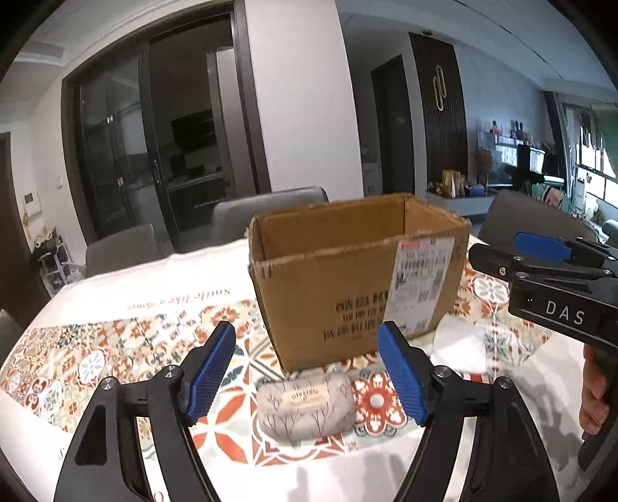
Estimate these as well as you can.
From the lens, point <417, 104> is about 196 cm away.
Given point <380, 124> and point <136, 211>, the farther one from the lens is point <380, 124>.
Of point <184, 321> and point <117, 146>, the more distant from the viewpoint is point <117, 146>.
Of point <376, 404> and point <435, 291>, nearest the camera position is point <376, 404>.
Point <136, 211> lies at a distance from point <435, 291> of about 184 cm.
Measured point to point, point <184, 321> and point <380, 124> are 364 cm apart.
